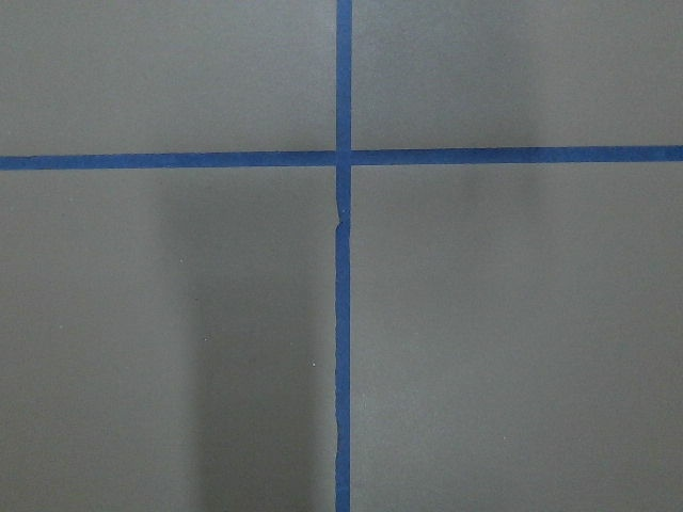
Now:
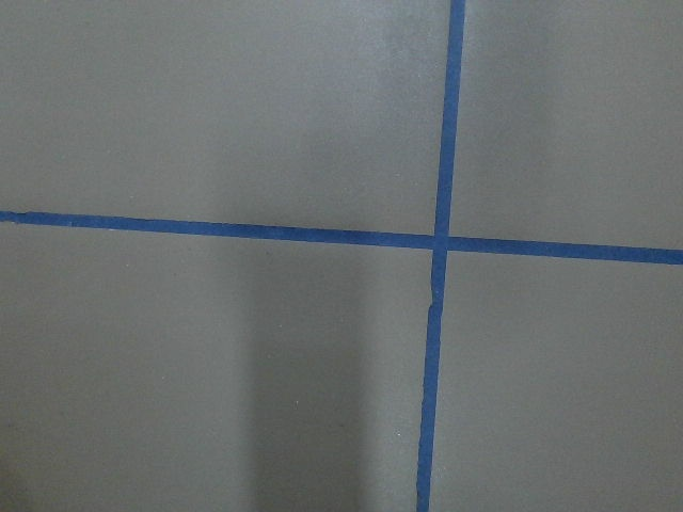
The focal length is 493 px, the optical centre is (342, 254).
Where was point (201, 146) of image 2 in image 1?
[81, 71]
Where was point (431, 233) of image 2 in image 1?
[333, 148]
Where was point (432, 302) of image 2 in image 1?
[339, 222]
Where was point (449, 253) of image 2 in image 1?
[353, 168]
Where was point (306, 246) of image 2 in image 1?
[203, 172]
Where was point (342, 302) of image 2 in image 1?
[244, 229]
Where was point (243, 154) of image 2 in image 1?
[127, 76]
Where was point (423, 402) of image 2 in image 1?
[336, 328]
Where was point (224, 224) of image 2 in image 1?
[113, 154]
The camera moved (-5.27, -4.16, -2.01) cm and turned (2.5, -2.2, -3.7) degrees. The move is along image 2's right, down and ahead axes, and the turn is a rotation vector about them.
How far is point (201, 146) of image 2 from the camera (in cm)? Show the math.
In image 1: (81, 71)
Lens distortion: small
With the camera's turn undone = (81, 71) rotated by (-2.5, 2.2, 3.7) degrees = (120, 83)
Shift in x = 120 − 201 = -81 px
Pixels from centre = 120 − 342 = -222 px
Depth = (focal length × move right − pixels from centre × move ahead) ÷ shift = (493 × (-5.27) − (-222) × (-2.01)) ÷ (-81) = (-2598.11 − 446.22) ÷ (-81) = -3044.33 ÷ (-81) = 37.6 cm
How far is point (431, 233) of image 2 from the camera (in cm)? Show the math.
In image 1: (333, 148)
Lens distortion: small
With the camera's turn undone = (333, 148) rotated by (-2.5, 2.2, 3.7) degrees = (358, 171)
Shift in x = 358 − 431 = -73 px
Pixels from centre = 358 − 342 = 16 px
Depth = (focal length × move right − pixels from centre × move ahead) ÷ shift = (493 × (-5.27) − 16 × (-2.01)) ÷ (-73) = (-2598.11 − (-32.16)) ÷ (-73) = -2565.95 ÷ (-73) = 35.1 cm
